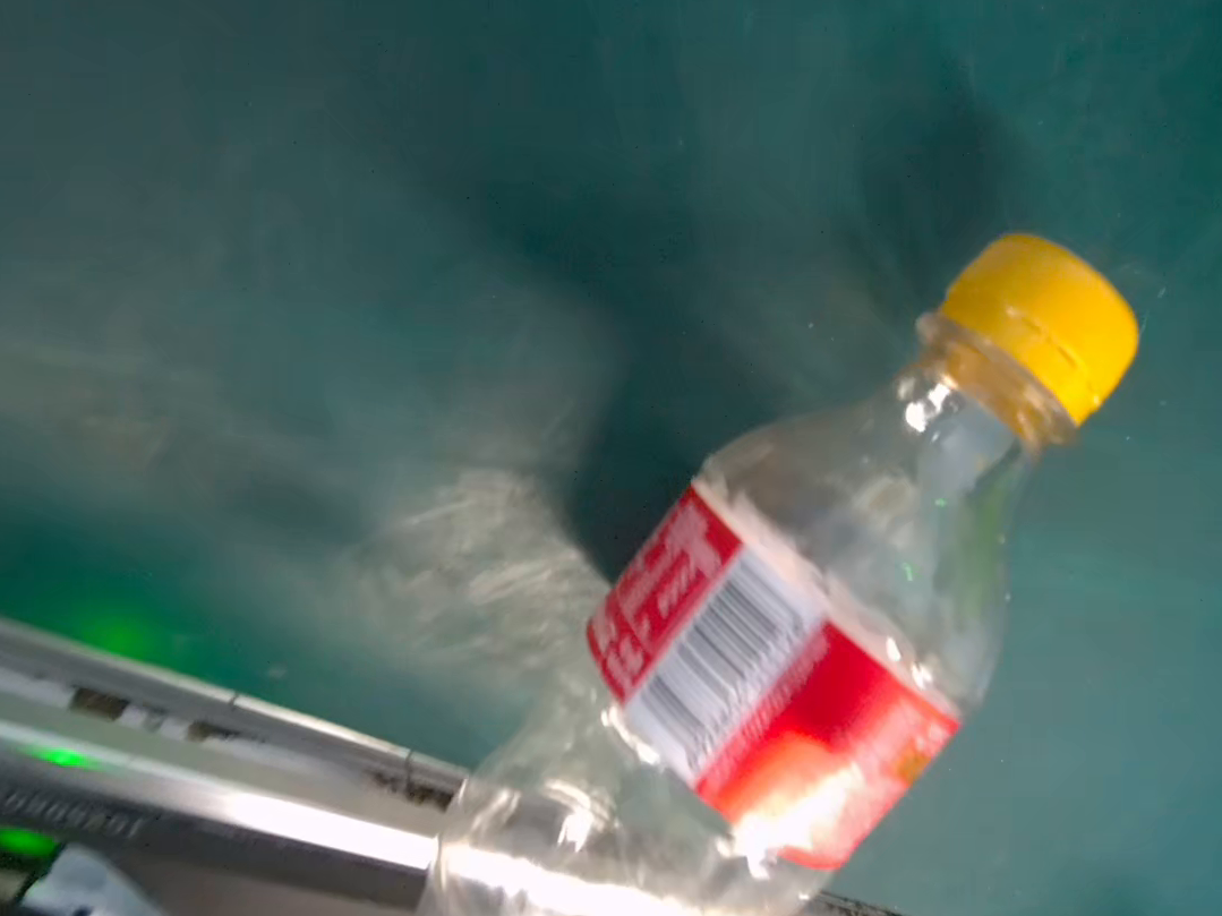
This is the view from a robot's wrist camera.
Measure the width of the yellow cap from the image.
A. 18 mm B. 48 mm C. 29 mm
A. 18 mm
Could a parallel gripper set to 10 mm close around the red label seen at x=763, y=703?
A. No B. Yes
A. No
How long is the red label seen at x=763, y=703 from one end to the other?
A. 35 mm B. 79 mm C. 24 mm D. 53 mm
D. 53 mm
